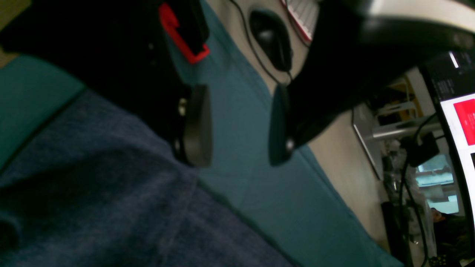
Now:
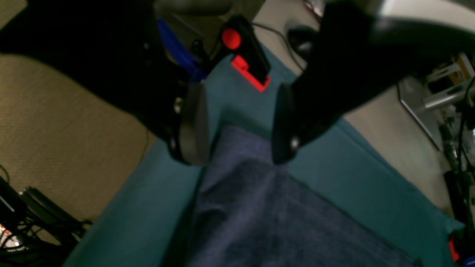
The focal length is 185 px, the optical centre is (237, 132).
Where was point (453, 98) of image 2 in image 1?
[402, 132]
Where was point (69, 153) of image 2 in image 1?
out of view
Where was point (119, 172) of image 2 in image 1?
hidden
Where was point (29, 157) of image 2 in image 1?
out of view
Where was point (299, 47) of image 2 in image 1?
[260, 34]
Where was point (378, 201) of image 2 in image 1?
[311, 225]
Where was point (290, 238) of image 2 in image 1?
out of view
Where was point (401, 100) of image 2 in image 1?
[354, 124]
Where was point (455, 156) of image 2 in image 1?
[395, 188]
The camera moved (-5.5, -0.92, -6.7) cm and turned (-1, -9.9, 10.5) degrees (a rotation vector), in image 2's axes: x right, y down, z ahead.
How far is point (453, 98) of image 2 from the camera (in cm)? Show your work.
In image 1: (402, 132)
Lens distortion: too large to triangulate
Depth ≈ 61.8 cm
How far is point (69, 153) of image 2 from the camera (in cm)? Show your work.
In image 1: out of view, so can't triangulate
Depth ≈ 77.4 cm
